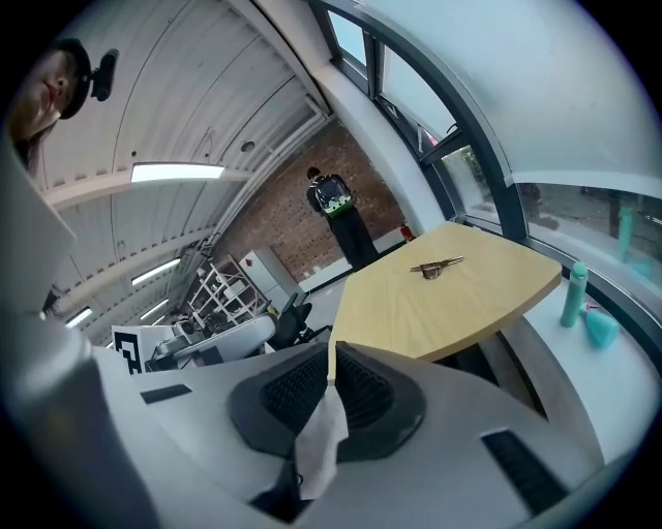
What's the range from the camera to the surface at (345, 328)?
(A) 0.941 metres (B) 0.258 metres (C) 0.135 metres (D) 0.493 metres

D

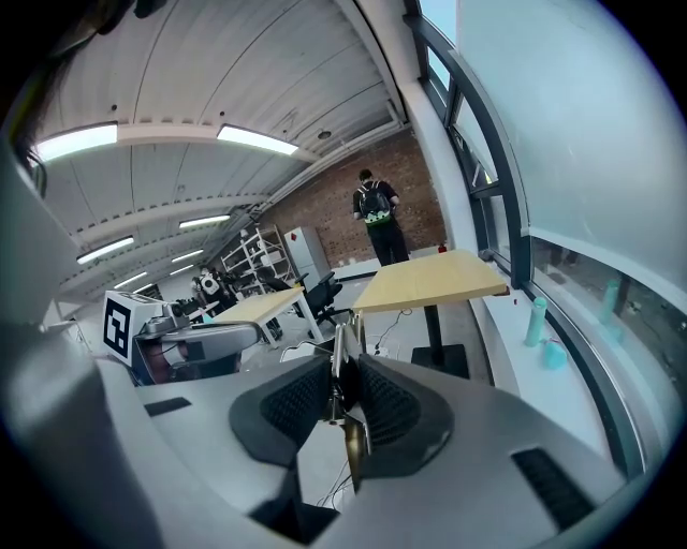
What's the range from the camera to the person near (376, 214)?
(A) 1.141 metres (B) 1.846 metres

B

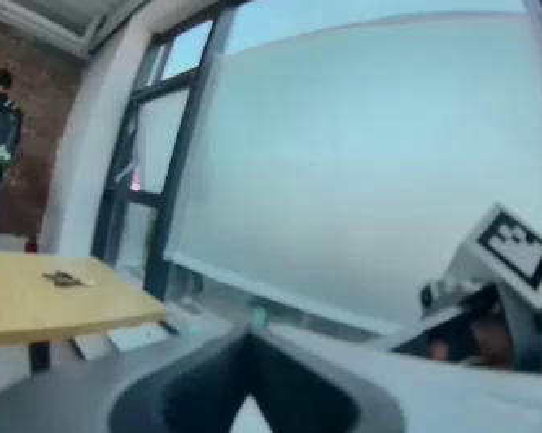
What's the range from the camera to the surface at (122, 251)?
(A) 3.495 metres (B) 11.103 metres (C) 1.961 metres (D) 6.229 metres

C

